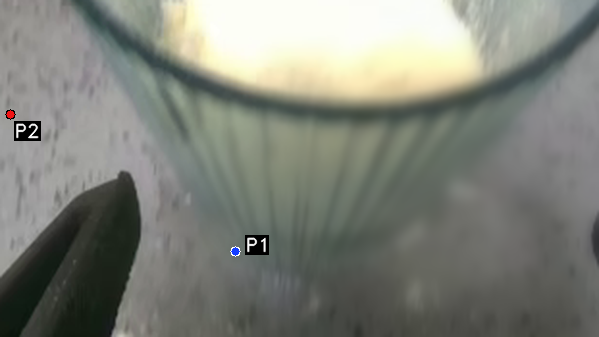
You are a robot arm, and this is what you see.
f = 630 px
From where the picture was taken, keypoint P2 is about 191 mm away.
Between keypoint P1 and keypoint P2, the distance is 80 mm.
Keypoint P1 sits 176 mm from the camera.
